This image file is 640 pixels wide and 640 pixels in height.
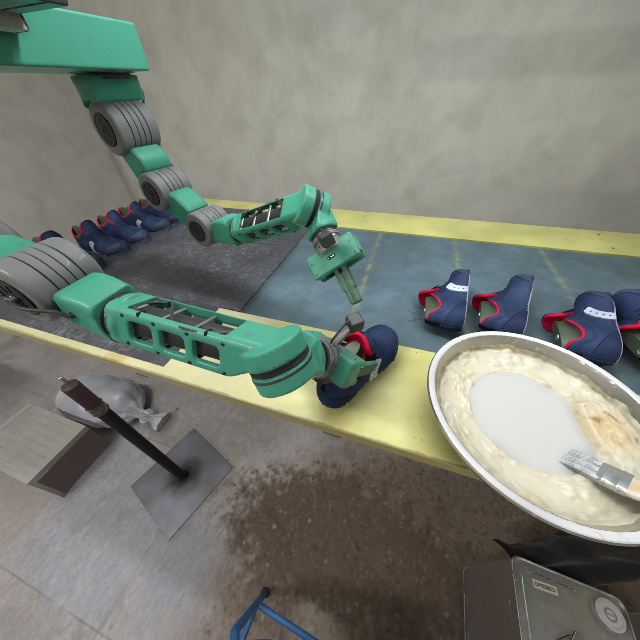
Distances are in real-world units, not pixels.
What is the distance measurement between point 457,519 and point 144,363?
1.217 metres

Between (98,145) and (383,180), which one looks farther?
(98,145)

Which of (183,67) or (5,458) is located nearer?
(5,458)

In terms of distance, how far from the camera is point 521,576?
0.618 m

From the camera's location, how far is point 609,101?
114.6cm

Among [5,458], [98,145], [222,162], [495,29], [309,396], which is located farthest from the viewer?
[98,145]

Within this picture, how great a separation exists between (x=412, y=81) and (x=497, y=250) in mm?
1012

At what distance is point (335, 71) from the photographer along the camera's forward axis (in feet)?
4.481

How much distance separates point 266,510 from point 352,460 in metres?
0.402

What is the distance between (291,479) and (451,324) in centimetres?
92.7

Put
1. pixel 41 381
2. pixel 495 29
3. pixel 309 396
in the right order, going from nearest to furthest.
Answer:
pixel 309 396 < pixel 495 29 < pixel 41 381

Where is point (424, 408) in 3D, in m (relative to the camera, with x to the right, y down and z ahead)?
(0.217, 0.184, 0.527)

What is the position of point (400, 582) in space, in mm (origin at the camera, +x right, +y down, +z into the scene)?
(271, 885, 856)

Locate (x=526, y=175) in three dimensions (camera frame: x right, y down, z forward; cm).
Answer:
(113.8, -79.6, 140.0)

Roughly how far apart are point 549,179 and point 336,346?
1.760 m

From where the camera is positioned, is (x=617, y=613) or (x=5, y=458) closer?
(x=617, y=613)

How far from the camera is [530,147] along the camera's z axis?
1322 millimetres

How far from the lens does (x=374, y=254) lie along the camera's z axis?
1.026 metres

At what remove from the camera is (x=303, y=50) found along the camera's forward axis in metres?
1.351

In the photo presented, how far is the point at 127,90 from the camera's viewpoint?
0.639m

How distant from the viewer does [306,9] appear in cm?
125.1

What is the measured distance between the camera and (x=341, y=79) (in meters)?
1.379

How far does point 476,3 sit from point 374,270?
1270 mm
